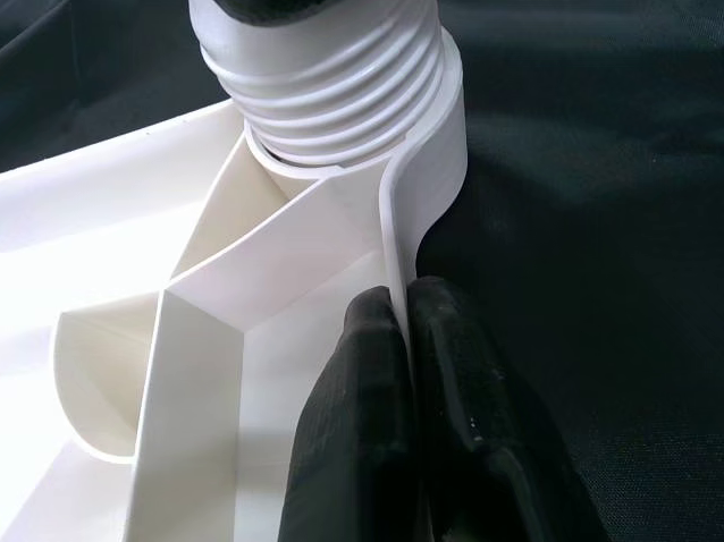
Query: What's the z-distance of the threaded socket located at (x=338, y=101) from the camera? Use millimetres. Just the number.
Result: 94
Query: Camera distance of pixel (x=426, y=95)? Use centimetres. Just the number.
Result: 10.1
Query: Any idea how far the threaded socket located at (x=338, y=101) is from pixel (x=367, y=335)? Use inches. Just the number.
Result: 2.0
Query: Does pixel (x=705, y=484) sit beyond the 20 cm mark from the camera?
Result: Nope.
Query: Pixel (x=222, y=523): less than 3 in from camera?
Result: Nope.
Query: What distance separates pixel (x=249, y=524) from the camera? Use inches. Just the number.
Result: 4.7
